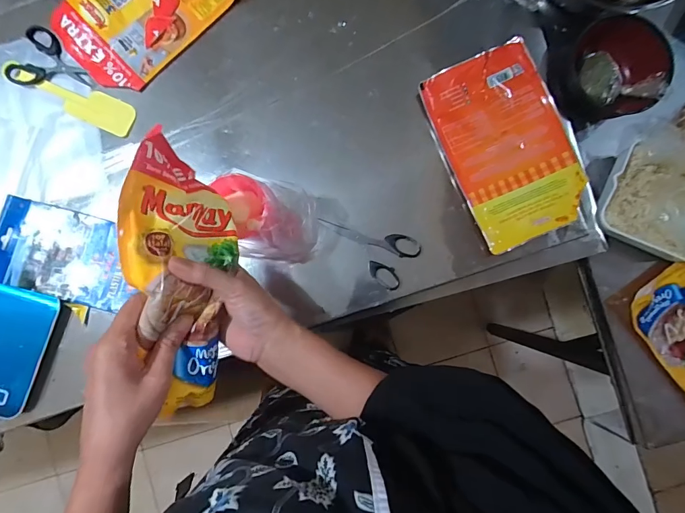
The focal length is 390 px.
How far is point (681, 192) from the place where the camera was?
0.532 metres

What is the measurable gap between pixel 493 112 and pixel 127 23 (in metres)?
0.531

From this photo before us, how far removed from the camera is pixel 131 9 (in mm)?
551

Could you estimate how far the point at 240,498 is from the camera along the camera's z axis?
0.219 meters

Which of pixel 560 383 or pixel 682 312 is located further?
pixel 560 383

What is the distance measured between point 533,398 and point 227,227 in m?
1.304

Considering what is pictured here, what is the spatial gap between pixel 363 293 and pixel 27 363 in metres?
0.463

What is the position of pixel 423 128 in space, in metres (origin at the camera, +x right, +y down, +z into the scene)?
(0.113, -0.178, 0.534)

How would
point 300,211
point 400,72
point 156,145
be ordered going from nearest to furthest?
point 156,145
point 300,211
point 400,72

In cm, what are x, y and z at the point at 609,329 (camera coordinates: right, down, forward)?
(41.3, 11.3, 59.6)

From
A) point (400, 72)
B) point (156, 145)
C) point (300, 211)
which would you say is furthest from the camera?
point (400, 72)

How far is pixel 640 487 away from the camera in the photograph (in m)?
1.236

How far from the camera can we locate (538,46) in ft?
1.899

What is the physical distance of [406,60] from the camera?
549 millimetres

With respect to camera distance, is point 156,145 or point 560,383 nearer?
point 156,145

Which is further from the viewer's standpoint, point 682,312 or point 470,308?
point 470,308

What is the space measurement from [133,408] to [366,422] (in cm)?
18.5

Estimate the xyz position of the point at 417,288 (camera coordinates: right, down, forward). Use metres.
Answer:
(0.102, 0.043, 0.522)

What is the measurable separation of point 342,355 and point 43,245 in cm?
43.0

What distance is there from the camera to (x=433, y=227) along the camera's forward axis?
527 millimetres

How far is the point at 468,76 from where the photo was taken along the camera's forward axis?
505 millimetres

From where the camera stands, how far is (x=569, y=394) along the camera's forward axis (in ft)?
4.187
